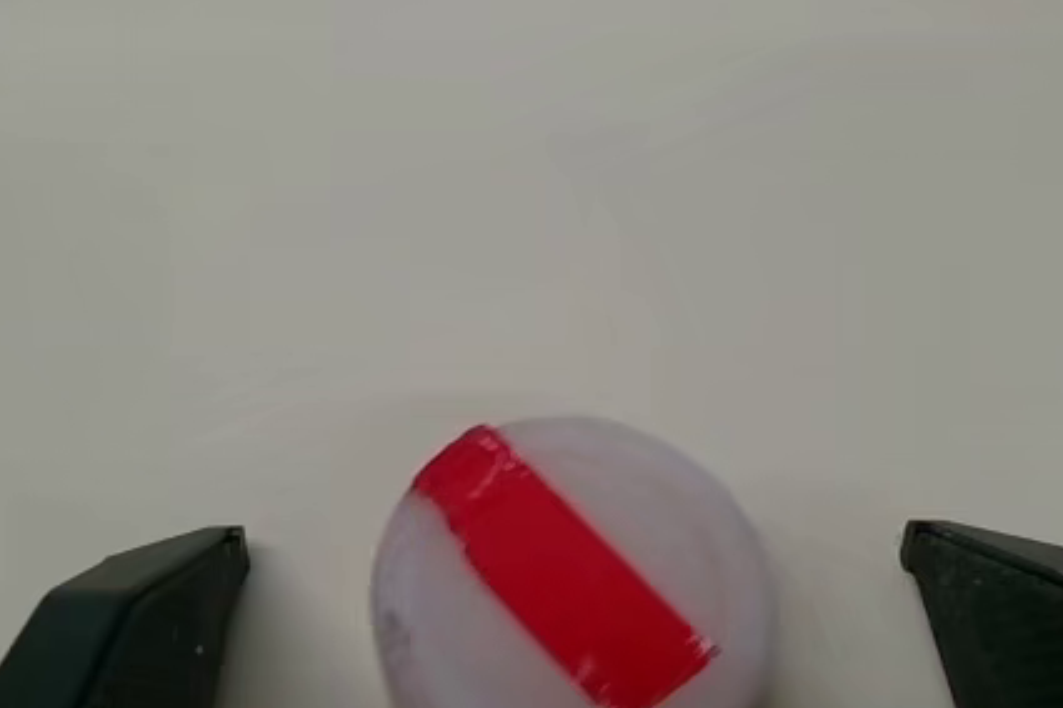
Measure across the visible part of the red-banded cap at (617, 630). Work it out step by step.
Real size: about 3.6 cm
Opposite edges: (378, 630), (771, 630)
Size in the image = 771 - 378 = 393 px
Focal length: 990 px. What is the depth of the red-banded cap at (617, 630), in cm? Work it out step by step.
Distance = focal length * real size / size in the image = 990 * 3.6 / 393 = 9.1 cm
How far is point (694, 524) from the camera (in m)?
0.091
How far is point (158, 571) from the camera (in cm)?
7.8
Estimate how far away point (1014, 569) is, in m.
0.081
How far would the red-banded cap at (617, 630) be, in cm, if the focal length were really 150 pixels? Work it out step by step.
Distance = focal length * real size / size in the image = 150 * 3.6 / 393 = 1.4 cm
